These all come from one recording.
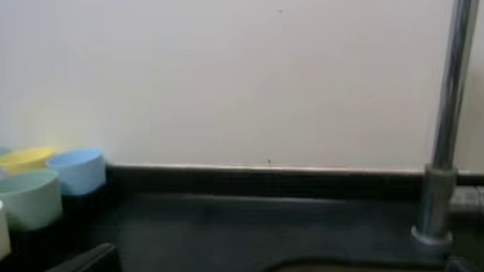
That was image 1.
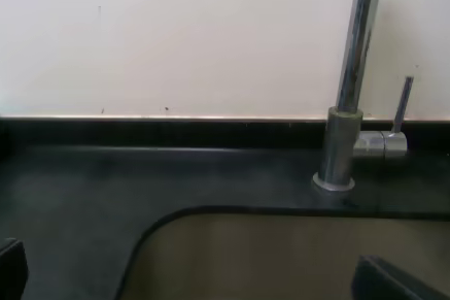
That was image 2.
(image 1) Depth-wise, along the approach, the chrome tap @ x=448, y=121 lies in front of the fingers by 275 mm.
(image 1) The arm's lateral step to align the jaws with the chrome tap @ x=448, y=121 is 182 mm to the right.
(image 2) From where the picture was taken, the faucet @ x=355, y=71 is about 358 mm away.
